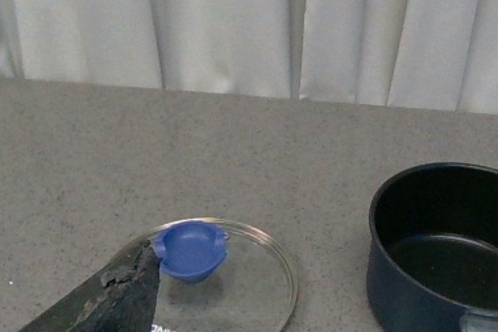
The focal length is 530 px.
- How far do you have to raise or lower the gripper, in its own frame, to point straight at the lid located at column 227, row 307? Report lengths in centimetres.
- The TCP, moving up or down in the tool frame to center on the lid located at column 227, row 307, needs to go 24.5 cm down.
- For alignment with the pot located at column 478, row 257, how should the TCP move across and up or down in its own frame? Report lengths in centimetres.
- The gripper should go 13.1 cm right and 24.7 cm down.
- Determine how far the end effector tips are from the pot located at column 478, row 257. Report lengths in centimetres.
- It's 40.6 cm.
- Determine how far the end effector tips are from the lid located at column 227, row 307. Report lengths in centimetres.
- It's 34.8 cm.
